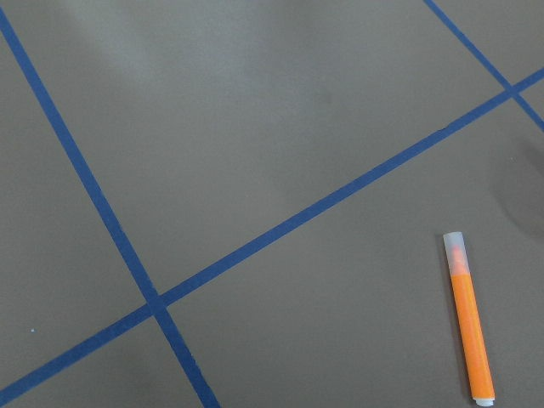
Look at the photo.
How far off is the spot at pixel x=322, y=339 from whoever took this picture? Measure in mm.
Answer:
About 305 mm.
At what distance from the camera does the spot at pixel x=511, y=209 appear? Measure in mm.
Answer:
About 363 mm.
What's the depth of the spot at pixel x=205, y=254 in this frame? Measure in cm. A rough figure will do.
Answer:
About 32 cm.
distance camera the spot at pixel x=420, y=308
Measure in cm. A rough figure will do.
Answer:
About 32 cm.
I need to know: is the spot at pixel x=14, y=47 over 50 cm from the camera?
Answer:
No.
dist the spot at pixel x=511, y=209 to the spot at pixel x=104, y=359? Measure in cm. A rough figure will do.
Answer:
About 37 cm.
